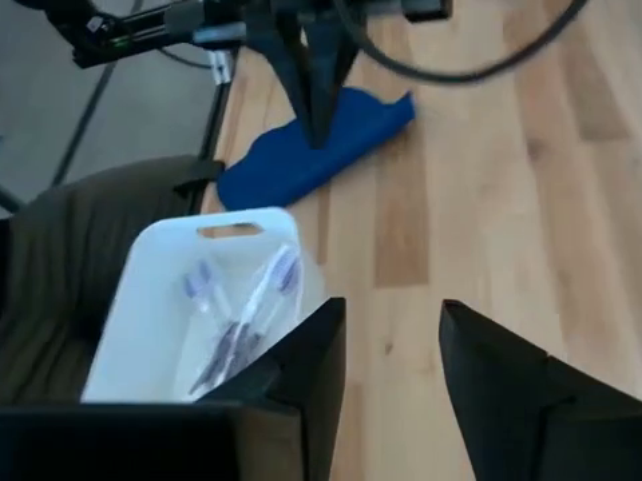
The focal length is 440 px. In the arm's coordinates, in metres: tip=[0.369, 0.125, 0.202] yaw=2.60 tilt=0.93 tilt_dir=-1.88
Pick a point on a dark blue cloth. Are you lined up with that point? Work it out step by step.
Dark blue cloth: pixel (282, 169)
Going straight down, the gripper lands at: (465, 429)
Gap right in the image ≈ -0.145 m
Gap up in the image ≈ 0.242 m
Image right, in the arm's axes = (cos(yaw), sin(yaw)) = (cos(2.60), sin(2.60)) = (-0.857, 0.516)
Image up, in the arm's axes = (-sin(yaw), cos(yaw)) = (-0.516, -0.857)
Move = gap right × image right + gap up × image up = -0.145 × (-0.857, 0.516) + 0.242 × (-0.516, -0.857) = (-0.001, -0.282) m
New position = tip + move = (0.369, 0.125) + (-0.001, -0.282) = (0.368, -0.157) m
Length of the move = √((-0.001)² + (-0.282)²) = 0.282 m
Lined up (within 0.02 m)? 0.282 ≥ 0.02, so no
